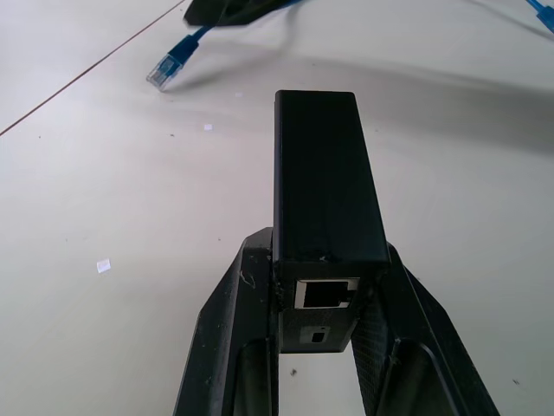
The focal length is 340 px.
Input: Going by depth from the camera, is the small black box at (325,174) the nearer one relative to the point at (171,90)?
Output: Yes.
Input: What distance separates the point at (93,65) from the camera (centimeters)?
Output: 23.6 cm.
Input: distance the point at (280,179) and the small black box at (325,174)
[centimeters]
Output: 0.9 cm.
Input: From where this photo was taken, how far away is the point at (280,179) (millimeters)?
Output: 70 mm.
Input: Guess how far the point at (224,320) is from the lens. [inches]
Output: 2.5 in.
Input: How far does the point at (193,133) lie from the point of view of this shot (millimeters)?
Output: 196 mm.
